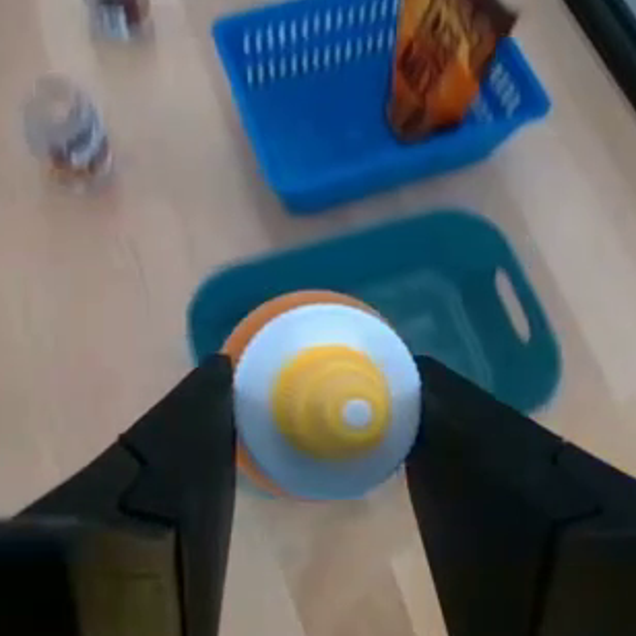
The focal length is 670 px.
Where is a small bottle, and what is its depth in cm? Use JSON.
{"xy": [65, 124], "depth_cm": 34.6}
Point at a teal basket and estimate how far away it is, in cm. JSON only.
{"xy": [426, 265], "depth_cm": 35.7}
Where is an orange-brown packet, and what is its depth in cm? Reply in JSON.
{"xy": [455, 19], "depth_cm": 31.8}
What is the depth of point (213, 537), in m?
0.08
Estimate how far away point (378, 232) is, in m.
0.32
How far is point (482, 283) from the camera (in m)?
0.34
